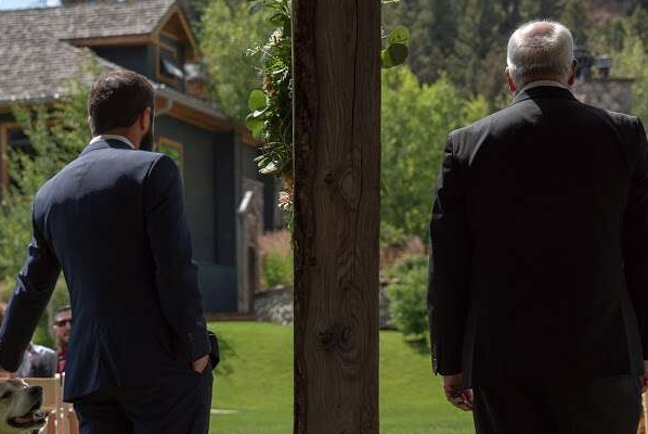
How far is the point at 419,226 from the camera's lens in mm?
52116

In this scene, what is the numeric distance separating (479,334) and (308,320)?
0.94m

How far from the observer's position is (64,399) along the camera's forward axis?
5.22 m

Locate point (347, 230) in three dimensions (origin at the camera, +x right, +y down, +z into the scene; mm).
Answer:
(66, 39, 4076)

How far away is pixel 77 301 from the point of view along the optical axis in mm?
5243

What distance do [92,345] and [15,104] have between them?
32.1 meters

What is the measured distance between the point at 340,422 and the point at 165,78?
38126 millimetres

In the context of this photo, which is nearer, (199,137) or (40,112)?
(40,112)

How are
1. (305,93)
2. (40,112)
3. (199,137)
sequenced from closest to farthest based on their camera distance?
(305,93) < (40,112) < (199,137)

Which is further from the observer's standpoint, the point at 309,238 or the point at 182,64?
the point at 182,64

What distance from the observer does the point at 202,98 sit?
47046 mm

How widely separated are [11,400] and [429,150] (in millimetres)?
47680

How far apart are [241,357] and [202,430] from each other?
1160 inches

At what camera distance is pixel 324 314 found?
4.07 meters

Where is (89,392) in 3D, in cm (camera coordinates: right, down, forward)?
(-84, 63, 510)

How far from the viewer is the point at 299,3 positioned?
4063 mm

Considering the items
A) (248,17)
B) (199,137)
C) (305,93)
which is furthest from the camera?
(248,17)

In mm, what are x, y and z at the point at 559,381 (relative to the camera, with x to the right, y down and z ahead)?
(775, 541, 4767)

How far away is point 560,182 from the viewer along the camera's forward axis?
15.8ft

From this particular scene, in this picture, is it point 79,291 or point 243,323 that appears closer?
point 79,291

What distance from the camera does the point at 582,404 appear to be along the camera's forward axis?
4816mm

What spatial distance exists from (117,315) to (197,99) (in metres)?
36.8

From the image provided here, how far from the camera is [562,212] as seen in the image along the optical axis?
4.79m
